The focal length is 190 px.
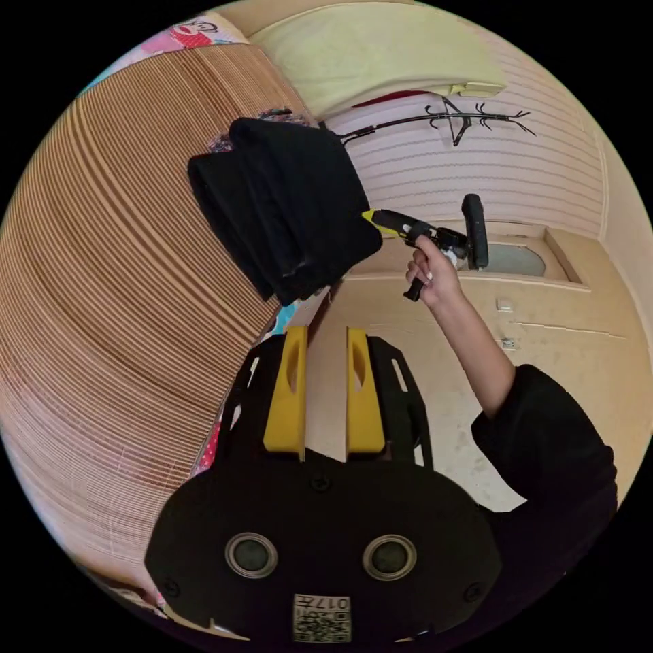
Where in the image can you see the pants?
[286, 211]

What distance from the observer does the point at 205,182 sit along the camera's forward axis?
0.23 m
